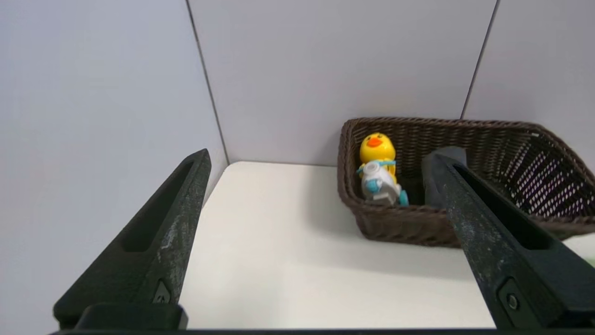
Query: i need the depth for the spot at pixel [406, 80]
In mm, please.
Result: 437 millimeters.
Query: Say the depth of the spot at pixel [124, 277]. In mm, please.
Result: 66 millimeters.
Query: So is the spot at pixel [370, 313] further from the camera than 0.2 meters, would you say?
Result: Yes.
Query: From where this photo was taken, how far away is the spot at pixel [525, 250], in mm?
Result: 74 millimeters.
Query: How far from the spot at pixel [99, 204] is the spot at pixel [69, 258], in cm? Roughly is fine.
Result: 5 centimeters.
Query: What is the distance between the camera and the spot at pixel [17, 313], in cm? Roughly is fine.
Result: 22 centimeters.
